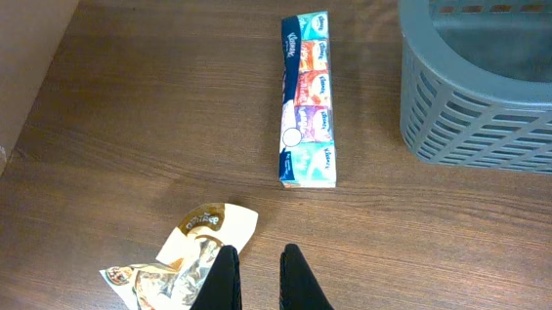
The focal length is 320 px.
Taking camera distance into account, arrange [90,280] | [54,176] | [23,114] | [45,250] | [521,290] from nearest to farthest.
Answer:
[521,290] → [90,280] → [45,250] → [54,176] → [23,114]

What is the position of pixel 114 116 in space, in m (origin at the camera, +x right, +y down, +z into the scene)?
(-0.291, -0.070, 0.570)

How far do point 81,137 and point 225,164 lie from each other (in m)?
0.28

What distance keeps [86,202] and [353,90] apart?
47.3cm

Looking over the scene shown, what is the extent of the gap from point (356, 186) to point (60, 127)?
0.54 meters

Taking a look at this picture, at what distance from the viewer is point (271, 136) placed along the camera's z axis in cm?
49.9

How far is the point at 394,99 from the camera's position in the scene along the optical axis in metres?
0.48

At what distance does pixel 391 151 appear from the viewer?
1.498 ft

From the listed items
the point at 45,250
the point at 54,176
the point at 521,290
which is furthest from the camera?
the point at 54,176

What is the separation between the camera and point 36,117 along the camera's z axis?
60.5cm

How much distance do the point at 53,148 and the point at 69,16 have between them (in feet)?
1.02

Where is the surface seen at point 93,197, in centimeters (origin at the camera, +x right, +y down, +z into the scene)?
(-30.3, 7.1, 52.5)

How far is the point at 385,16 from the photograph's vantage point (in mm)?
531

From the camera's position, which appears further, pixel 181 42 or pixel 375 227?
pixel 181 42

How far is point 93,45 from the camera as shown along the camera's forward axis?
638mm

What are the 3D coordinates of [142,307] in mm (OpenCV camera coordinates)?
(-175, 201, 416)

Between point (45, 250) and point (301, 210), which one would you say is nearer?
point (301, 210)

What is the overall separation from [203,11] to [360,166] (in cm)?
42.4

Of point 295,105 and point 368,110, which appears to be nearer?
point 295,105

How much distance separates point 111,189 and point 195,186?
0.488 feet

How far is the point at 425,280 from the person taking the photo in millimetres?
397

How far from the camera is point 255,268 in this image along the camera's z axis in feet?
1.45

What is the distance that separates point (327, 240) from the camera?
0.43 metres
